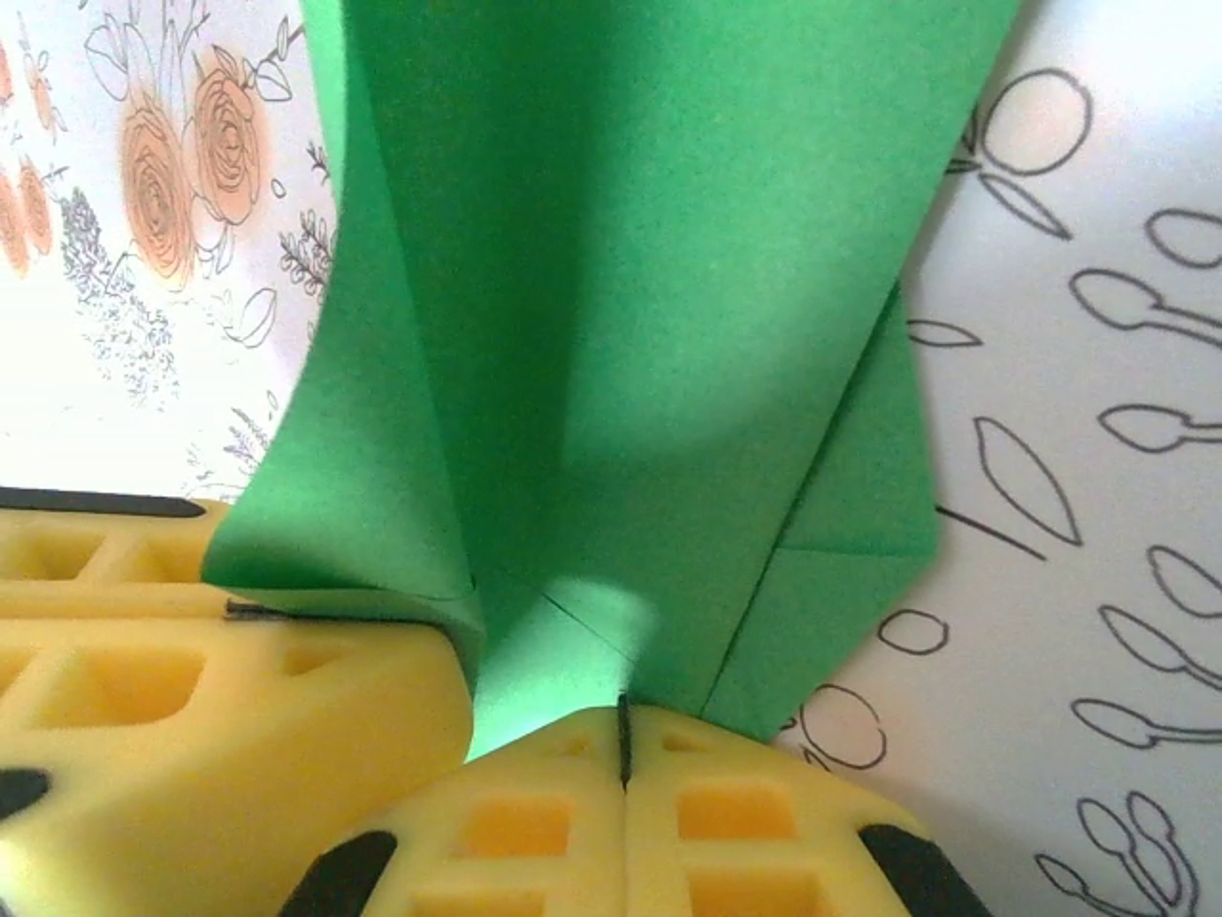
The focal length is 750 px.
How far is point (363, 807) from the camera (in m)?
0.069
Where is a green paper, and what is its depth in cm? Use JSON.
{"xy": [652, 205], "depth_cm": 6.9}
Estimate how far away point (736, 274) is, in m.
0.066
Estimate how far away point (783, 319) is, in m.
0.065
